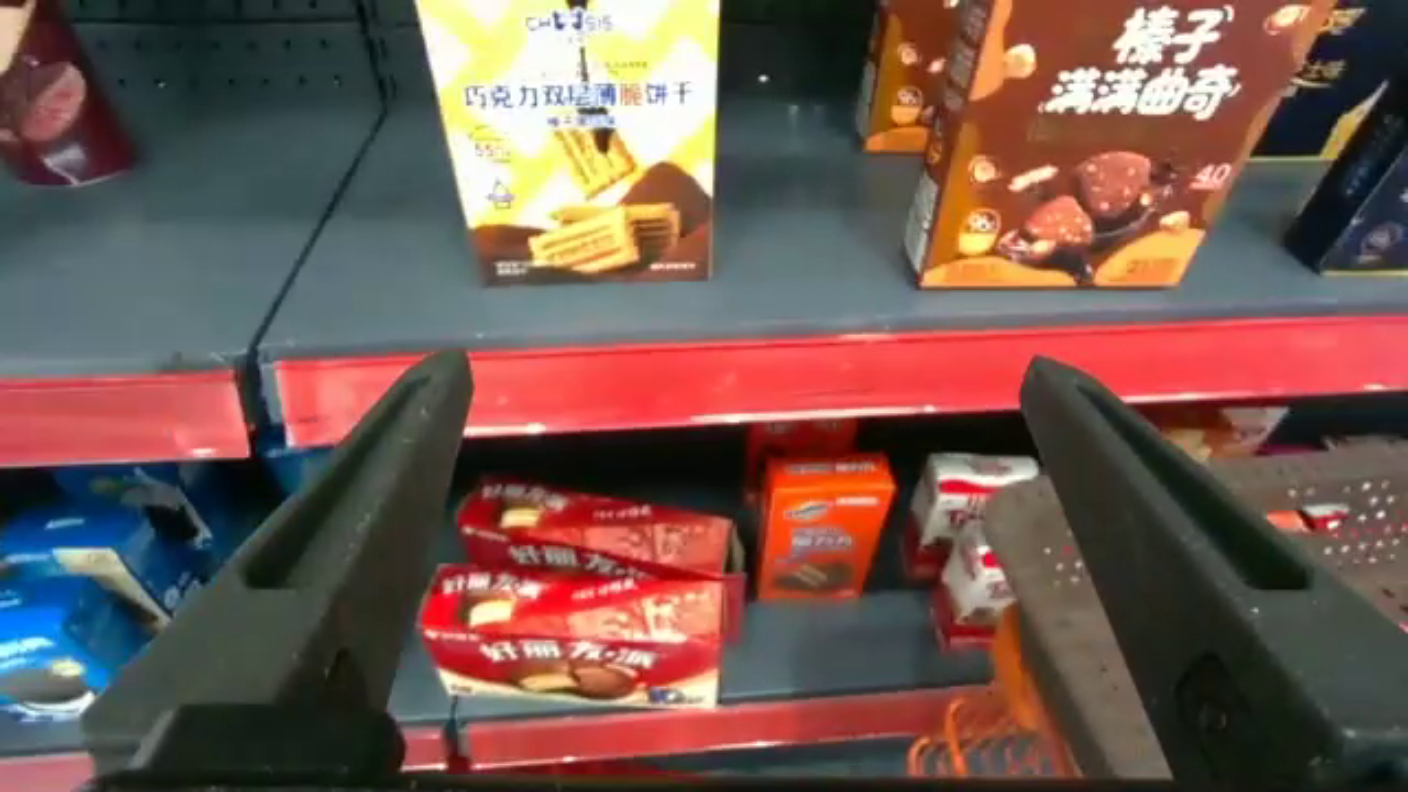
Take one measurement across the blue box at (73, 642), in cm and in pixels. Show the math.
Actual span ~ 12.3 cm
Edge pixels: (73, 577), (73, 718)
Span in pixels = 718 - 577 = 141 px
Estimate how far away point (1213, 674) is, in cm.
7.7
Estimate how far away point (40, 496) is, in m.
0.626
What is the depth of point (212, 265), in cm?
38.1
